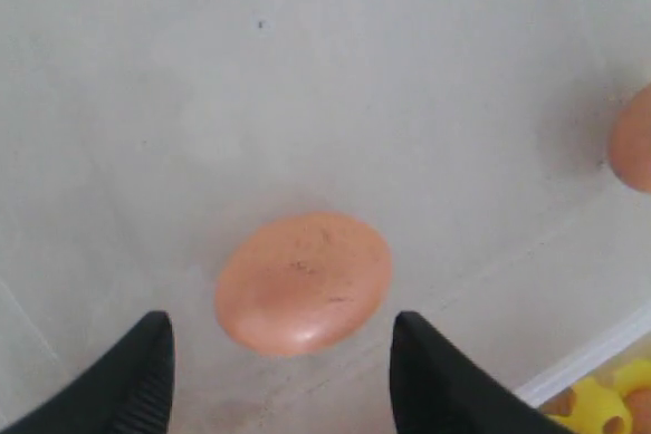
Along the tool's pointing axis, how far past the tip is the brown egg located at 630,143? ~8.1 cm
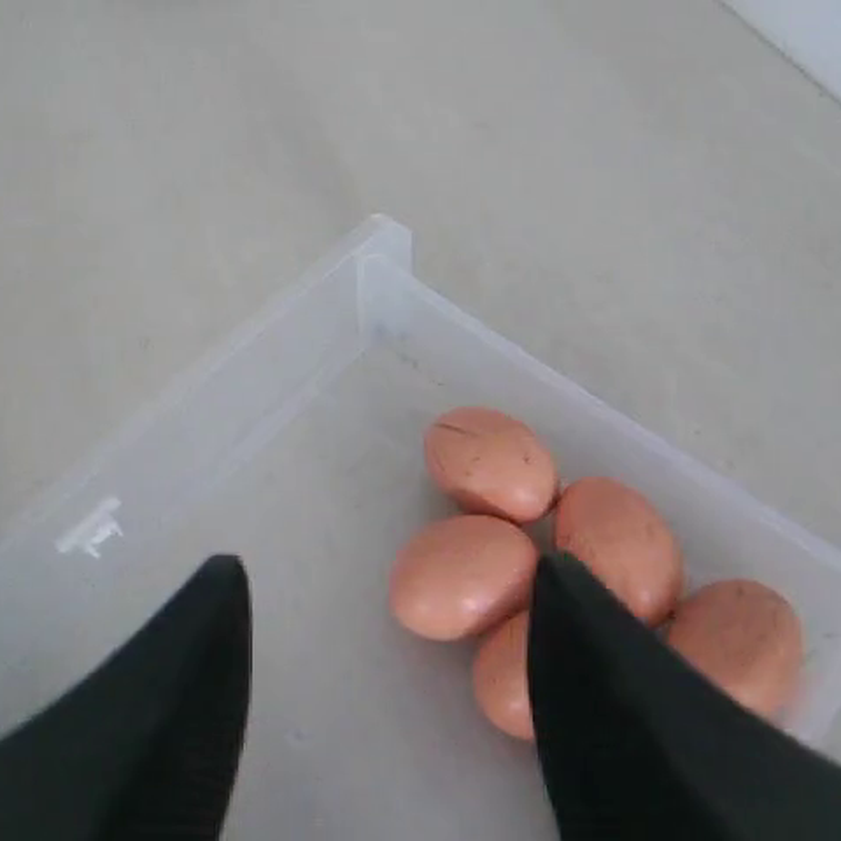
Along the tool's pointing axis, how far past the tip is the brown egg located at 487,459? ~20.4 cm
